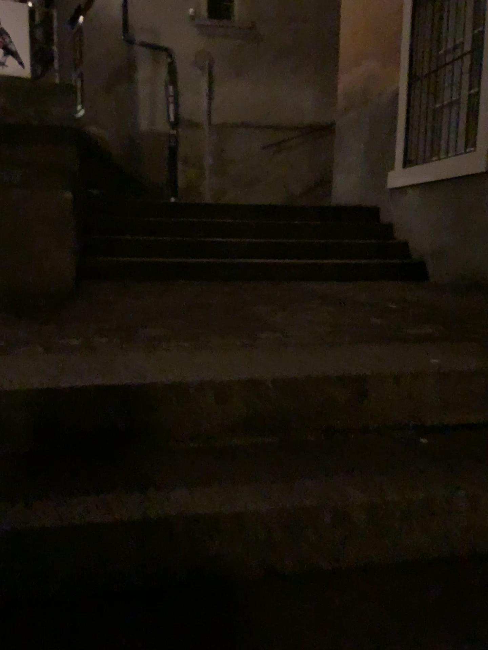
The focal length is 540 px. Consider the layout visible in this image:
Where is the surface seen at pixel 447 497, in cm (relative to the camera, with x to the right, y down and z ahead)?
(44, 39, 118)

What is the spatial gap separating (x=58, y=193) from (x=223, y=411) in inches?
68.6

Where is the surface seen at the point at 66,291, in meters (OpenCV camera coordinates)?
(-0.90, -0.13, 2.75)

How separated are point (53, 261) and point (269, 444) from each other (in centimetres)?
173

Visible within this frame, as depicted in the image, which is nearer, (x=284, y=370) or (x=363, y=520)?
(x=363, y=520)

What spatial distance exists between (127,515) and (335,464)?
494 mm

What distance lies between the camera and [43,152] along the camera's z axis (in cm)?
259

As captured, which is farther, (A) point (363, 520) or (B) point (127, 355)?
(B) point (127, 355)

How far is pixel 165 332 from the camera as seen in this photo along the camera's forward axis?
1.87 metres

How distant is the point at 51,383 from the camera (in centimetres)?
128

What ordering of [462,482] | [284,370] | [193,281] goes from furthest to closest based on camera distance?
1. [193,281]
2. [284,370]
3. [462,482]

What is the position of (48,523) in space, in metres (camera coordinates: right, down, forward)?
(-0.37, 0.39, 1.02)

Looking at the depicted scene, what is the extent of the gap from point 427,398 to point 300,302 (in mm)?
1306

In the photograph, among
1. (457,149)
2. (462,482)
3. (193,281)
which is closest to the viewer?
(462,482)

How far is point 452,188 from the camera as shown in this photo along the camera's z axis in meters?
4.02

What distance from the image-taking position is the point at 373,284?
3.66m

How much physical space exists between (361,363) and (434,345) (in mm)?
345

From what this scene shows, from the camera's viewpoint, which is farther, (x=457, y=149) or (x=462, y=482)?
(x=457, y=149)

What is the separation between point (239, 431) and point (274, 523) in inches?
12.6

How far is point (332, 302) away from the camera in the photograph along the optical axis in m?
2.73

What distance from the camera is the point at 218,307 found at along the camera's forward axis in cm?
249

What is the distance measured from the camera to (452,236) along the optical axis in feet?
13.2

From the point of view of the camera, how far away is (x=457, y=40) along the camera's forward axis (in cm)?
420
